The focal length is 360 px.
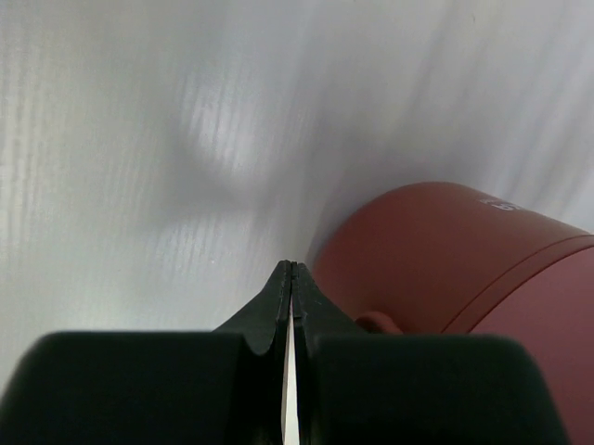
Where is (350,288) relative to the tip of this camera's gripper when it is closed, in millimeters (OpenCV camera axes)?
(28, 13, 34)

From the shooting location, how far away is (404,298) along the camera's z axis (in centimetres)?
15.9

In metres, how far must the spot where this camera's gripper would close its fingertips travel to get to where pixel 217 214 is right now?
0.05

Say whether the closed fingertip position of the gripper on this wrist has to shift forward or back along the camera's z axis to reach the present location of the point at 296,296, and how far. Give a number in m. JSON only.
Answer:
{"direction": "back", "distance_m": 0.043}

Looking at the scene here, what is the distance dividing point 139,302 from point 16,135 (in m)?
0.09

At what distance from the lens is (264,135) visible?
16.5 cm

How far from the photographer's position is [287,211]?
0.610 ft

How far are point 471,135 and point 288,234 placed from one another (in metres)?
0.13

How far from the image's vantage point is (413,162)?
208 millimetres

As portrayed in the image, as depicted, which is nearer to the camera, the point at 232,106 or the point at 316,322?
the point at 316,322

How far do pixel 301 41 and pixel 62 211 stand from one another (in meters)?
0.12

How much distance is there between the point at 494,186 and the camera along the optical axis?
24.6 centimetres

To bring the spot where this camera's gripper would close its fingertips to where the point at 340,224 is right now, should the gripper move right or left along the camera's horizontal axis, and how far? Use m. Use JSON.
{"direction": "right", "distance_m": 0.025}

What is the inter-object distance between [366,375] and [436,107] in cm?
19.7

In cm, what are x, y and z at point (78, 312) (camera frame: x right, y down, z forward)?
(-9.9, 3.9, 16.2)

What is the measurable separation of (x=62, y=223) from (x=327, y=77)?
0.424 ft

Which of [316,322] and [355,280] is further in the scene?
[355,280]

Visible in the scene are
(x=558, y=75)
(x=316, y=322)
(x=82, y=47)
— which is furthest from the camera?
(x=558, y=75)

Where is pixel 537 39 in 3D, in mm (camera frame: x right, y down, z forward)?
(139, -109, 208)

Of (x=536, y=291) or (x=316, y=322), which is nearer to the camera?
(x=316, y=322)

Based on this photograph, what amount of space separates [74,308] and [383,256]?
0.14 m

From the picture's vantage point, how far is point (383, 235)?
0.19 m

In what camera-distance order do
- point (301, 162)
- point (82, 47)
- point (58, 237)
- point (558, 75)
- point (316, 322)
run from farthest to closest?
point (558, 75)
point (301, 162)
point (58, 237)
point (82, 47)
point (316, 322)

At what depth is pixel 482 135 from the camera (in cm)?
22.2

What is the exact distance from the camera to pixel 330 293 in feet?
0.62

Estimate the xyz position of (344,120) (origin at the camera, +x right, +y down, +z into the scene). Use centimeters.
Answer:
(2.3, -5.2, 17.8)

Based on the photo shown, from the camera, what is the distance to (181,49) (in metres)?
0.14
